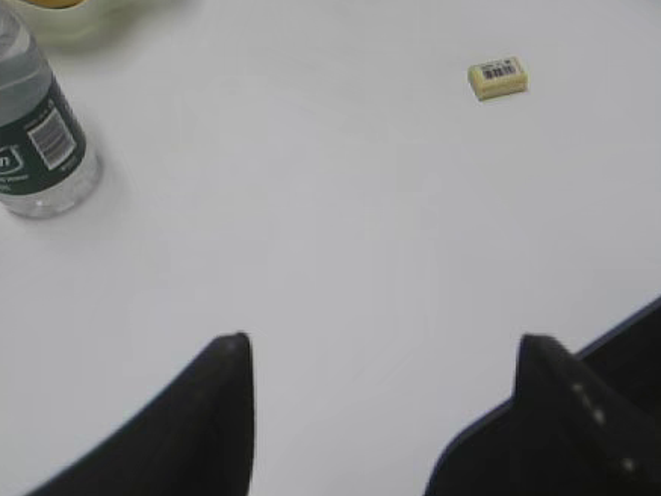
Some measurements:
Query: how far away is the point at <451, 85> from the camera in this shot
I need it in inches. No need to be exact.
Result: The point at <451, 85> sits about 19in away.
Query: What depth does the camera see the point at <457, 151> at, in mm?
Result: Estimated at 440mm.
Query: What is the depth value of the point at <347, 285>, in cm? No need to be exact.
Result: Roughly 40cm from the viewpoint.
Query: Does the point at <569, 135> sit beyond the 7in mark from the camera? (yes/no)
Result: yes
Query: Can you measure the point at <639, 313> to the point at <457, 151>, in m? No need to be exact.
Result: It's about 0.14m.
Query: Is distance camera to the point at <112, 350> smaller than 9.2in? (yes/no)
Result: no
